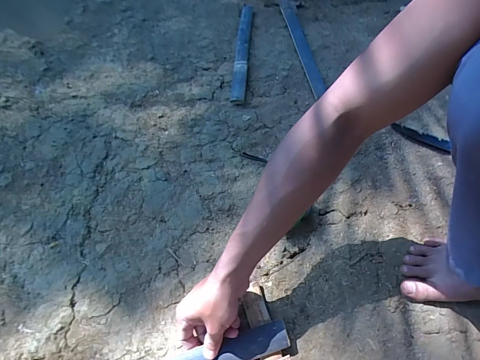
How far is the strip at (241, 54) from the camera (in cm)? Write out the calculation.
Edge pixels: (247, 5), (237, 104)
True size ≈ 23.6 cm
Apparent size = √((247 - 237)² + (104 - 5)²) = 100 px
Focal length ≈ 300 px
Distance = focal length × true size / apparent size = 300 × 23.6 / 100 = 70.8 cm
